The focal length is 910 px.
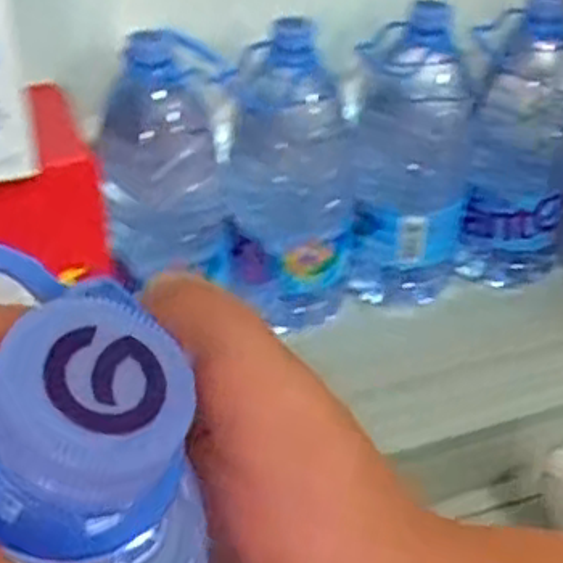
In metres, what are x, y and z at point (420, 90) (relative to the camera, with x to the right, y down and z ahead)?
(0.107, -0.147, 0.705)

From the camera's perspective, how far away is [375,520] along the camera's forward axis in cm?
17.8

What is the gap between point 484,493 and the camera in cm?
69.1

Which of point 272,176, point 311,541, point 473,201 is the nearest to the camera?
point 311,541

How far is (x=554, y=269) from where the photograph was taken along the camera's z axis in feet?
2.599

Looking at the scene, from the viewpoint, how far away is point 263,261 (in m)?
0.692

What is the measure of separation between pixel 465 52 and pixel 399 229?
0.147 metres

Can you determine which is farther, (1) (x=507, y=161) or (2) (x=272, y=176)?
(1) (x=507, y=161)

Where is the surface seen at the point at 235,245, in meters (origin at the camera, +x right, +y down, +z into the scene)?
(-0.035, -0.027, 0.691)

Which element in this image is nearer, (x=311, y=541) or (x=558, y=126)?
(x=311, y=541)

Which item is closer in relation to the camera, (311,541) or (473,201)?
(311,541)

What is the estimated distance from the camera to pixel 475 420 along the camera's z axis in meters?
0.674

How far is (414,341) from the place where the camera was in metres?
0.721

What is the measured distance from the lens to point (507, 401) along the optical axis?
2.247 ft

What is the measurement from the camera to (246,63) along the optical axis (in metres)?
0.672

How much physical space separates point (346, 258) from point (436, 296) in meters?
0.085

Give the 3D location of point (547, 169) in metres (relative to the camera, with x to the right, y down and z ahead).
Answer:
(0.221, -0.093, 0.756)

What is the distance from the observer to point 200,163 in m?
0.663

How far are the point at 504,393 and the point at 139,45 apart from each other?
1.208ft

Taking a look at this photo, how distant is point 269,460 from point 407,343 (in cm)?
55.6

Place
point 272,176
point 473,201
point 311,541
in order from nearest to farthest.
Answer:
point 311,541 → point 272,176 → point 473,201

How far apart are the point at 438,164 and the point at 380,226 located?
6.8 centimetres

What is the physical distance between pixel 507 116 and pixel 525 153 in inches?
1.39
